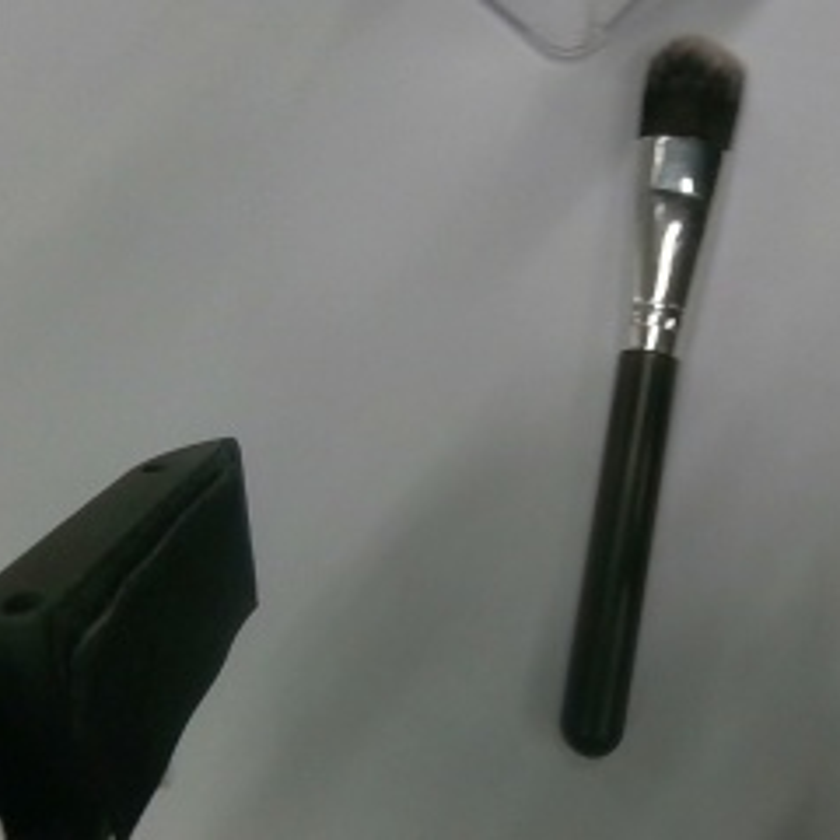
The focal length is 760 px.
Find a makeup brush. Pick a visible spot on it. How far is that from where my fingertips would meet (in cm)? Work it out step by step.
Where the fingertips would meet: at (573, 471), depth ~ 11.4 cm
Makeup brush: at (638, 470), depth ~ 14.1 cm
Ahead = object depth - fingertip depth = 14.1 - 11.4 = 2.7 cm
Right of the fingertips ~ 1.5 cm
Down from the fingertips ~ 0.2 cm
Total distance = sqrt(ahead**2 + right**2 + down**2) = sqrt(2.7**2 + 1.5**2 + 0.2**2) = 3.1 cm
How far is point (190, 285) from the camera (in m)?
0.159
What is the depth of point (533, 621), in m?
0.147
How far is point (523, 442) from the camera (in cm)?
15.1
